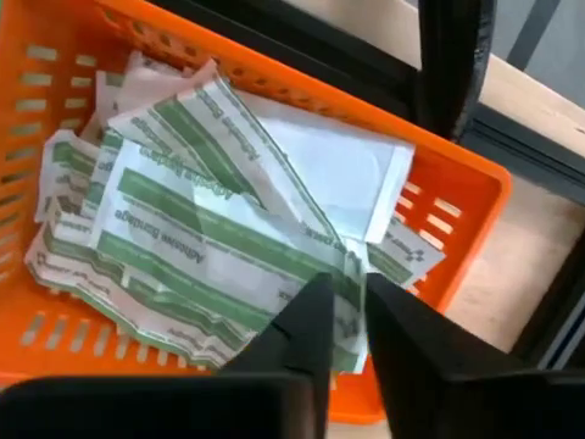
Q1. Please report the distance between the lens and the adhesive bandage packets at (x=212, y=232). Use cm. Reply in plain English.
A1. In this image, the depth of the adhesive bandage packets at (x=212, y=232) is roughly 11.5 cm.

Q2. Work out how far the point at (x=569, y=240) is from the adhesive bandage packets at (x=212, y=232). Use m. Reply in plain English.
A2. The real-world distance between the point at (x=569, y=240) and the adhesive bandage packets at (x=212, y=232) is approximately 0.214 m.

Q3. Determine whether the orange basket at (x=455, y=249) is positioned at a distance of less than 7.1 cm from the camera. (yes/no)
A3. No

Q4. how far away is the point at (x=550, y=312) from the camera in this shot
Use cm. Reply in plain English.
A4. The point at (x=550, y=312) has a depth from the camera of 23.1 cm.

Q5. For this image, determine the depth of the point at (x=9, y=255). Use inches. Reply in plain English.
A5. The distance from the camera to the point at (x=9, y=255) is 5.0 in.

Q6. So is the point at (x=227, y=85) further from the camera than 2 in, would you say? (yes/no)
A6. Yes

